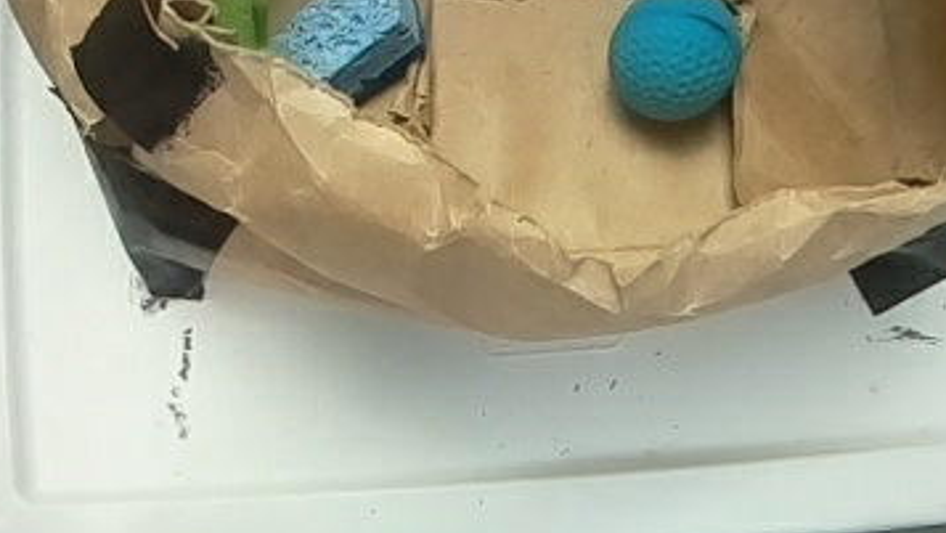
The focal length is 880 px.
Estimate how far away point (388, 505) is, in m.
0.284
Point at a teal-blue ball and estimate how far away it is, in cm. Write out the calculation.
Position in the image: (677, 51)
Edge pixels: (610, 54), (740, 54)
Size in the image = 740 − 610 = 130 px
Real size ≈ 3.8 cm
Distance from the camera = focal length × real size / size in the image = 880 × 3.8 / 130 = 25.7 cm
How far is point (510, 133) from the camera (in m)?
0.288
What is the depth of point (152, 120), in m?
0.172
